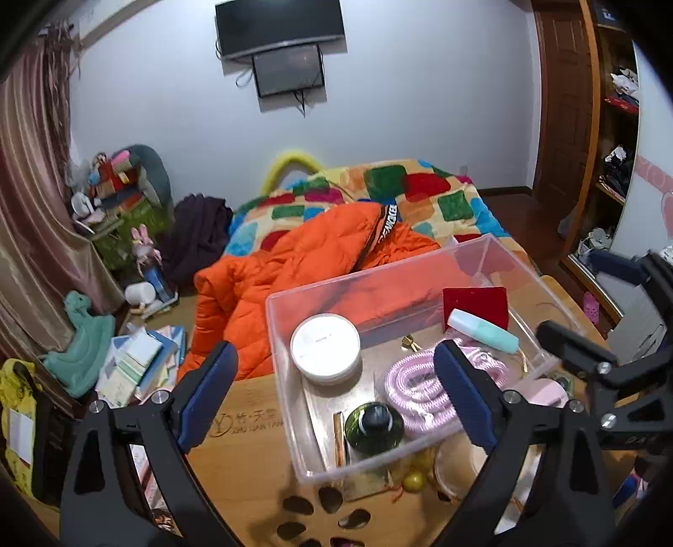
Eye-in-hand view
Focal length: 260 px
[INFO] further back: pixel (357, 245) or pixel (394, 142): Pixel (394, 142)
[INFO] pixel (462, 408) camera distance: 7.7 cm
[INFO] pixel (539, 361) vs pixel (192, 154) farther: Pixel (192, 154)
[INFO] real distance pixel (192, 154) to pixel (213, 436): 171.5 cm
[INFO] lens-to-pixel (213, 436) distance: 19.5 cm
